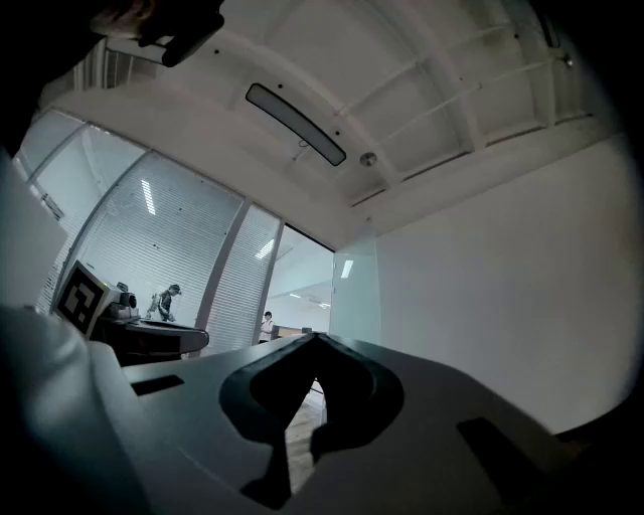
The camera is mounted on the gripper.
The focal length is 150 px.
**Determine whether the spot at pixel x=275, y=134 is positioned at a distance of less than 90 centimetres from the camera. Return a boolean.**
false

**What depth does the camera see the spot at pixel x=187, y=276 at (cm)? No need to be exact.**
The spot at pixel x=187, y=276 sits about 92 centimetres away.

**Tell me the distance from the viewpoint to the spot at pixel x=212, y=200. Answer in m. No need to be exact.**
That's 1.19 metres.

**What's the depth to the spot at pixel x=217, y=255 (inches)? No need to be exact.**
The depth is 44 inches.

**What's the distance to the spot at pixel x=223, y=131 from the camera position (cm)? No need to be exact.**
Maybe 141 centimetres.

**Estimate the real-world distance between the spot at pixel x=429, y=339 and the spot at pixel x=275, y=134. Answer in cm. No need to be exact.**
Straight line: 334 centimetres.

